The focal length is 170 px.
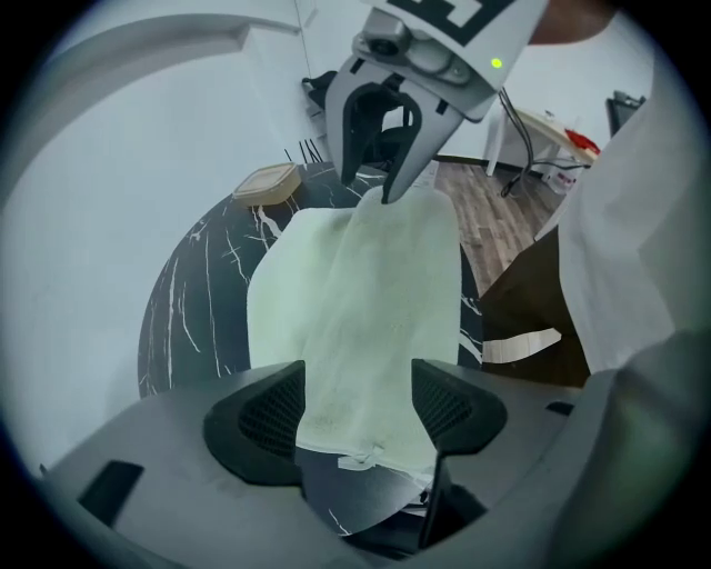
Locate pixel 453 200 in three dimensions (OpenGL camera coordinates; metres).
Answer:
(0.775, 0.672, -1.177)

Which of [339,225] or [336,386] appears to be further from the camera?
[339,225]

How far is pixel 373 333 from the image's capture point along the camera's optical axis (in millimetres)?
170

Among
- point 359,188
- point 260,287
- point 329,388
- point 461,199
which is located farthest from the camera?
point 461,199

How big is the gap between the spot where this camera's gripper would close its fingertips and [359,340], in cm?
6.1

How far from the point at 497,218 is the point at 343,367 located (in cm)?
152.2

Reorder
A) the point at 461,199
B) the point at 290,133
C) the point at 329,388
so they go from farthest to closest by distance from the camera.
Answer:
the point at 461,199
the point at 290,133
the point at 329,388

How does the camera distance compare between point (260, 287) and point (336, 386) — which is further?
point (260, 287)

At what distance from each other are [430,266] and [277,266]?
0.715ft

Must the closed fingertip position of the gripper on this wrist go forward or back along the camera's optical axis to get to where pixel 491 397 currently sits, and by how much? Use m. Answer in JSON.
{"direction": "back", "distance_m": 0.073}

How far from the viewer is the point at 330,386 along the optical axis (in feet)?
0.506

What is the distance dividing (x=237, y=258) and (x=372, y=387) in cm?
31.4

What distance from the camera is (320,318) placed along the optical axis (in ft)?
0.628

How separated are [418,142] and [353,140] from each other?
55 mm

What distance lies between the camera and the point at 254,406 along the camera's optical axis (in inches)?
1.82

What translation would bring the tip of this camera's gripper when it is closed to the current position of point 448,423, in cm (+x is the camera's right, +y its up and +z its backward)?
(2.9, -0.5, 5.7)

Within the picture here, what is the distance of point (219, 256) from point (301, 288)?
24.1 centimetres

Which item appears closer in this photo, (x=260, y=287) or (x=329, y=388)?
(x=329, y=388)

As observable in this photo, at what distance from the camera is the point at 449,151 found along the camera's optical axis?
1.348m

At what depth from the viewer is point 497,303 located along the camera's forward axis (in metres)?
0.332

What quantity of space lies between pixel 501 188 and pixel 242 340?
206.3 centimetres

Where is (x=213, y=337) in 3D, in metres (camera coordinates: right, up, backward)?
(-0.230, -0.087, -0.211)

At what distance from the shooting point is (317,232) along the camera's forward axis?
25.8cm

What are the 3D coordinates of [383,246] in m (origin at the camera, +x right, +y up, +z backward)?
(0.033, 0.048, -0.215)

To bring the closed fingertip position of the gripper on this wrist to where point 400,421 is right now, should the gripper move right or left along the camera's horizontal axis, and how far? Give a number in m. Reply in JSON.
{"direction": "right", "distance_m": 0.032}

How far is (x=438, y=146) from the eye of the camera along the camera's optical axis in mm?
98

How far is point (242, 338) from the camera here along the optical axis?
203mm
